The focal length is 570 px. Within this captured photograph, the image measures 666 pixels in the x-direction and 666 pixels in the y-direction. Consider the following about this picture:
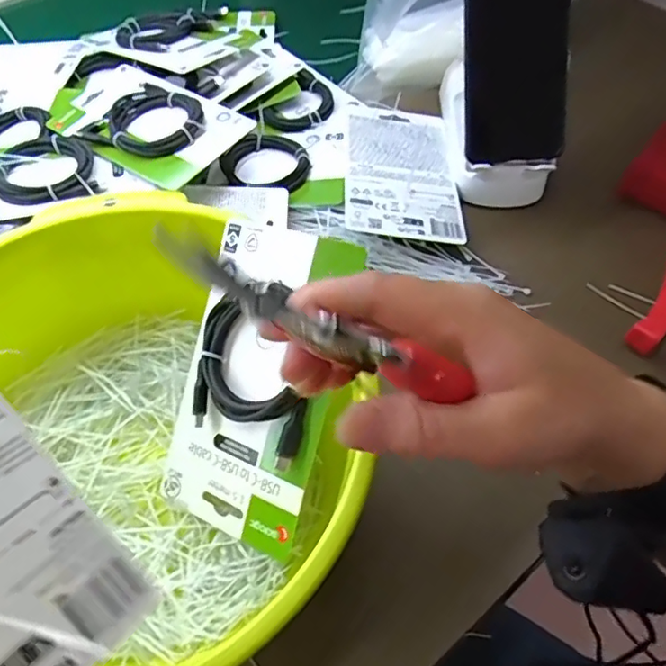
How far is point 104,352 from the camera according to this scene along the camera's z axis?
40.2cm

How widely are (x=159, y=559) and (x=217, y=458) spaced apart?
65 mm

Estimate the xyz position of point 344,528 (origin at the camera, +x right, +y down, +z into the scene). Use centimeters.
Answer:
(0.5, 8.7, 25.3)

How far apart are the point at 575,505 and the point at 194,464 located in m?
0.216

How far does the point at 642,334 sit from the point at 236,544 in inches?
12.40

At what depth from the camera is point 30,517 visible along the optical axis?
0.656 feet

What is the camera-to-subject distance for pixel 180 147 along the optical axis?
473 millimetres

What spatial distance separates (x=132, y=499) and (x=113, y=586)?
6.14 inches

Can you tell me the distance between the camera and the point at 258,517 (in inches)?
12.83

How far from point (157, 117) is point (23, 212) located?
0.450 ft

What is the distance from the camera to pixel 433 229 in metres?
0.467

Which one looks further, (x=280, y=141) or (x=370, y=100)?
(x=370, y=100)

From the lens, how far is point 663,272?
1.614 feet

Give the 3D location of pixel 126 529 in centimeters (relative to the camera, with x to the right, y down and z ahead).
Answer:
(-12.5, 11.9, 34.4)

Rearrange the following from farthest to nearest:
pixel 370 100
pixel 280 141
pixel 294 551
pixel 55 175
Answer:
pixel 370 100 > pixel 280 141 > pixel 55 175 > pixel 294 551

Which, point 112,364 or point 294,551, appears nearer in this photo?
point 294,551

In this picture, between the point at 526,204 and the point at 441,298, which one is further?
the point at 526,204

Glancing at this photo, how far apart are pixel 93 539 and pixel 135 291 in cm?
22.9

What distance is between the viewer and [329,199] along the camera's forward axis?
0.490 meters

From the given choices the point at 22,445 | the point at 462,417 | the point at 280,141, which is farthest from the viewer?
the point at 280,141

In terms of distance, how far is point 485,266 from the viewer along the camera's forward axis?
463 millimetres

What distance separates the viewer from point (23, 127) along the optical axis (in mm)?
534

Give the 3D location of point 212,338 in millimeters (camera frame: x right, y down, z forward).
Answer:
(-72, 3, 341)
